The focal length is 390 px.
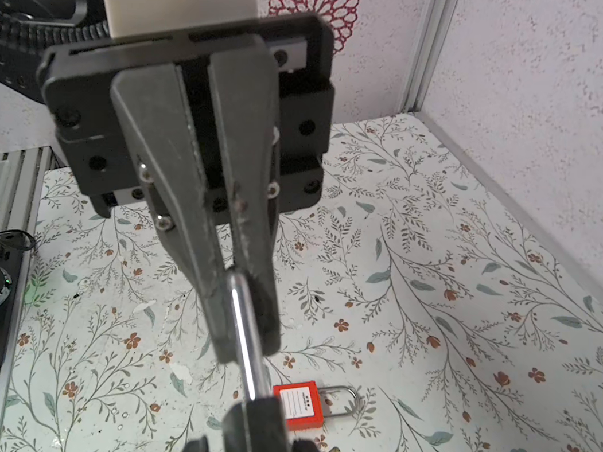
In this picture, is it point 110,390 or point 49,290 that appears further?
point 49,290

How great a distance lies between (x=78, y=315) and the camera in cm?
44.0

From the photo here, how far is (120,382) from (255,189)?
38.4 centimetres

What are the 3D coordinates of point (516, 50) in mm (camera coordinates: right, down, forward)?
(321, -250, 648)

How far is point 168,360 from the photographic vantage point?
41.5 cm

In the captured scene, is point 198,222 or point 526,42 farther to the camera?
point 526,42

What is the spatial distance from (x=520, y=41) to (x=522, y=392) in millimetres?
480

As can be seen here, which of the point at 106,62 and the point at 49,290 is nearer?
the point at 106,62

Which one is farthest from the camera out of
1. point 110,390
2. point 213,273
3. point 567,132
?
point 567,132

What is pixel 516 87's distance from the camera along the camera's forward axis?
657 millimetres

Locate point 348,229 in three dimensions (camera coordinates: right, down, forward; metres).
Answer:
(0.065, 0.006, 0.583)

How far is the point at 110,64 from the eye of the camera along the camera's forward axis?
11.4 cm

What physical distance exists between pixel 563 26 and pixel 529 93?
89mm

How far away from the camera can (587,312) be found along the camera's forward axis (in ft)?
1.707

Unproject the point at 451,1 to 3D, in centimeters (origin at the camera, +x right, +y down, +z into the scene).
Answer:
(26.0, -37.3, 74.4)

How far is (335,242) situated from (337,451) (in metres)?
0.263

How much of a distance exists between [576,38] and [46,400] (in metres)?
0.768

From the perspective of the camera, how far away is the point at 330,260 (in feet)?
1.773

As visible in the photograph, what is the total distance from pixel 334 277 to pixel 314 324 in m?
0.076

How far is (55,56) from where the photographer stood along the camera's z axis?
0.395ft

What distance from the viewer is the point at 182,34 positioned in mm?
132

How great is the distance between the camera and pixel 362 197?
636 mm

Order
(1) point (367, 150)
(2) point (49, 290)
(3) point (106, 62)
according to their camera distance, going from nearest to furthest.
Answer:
(3) point (106, 62) → (2) point (49, 290) → (1) point (367, 150)
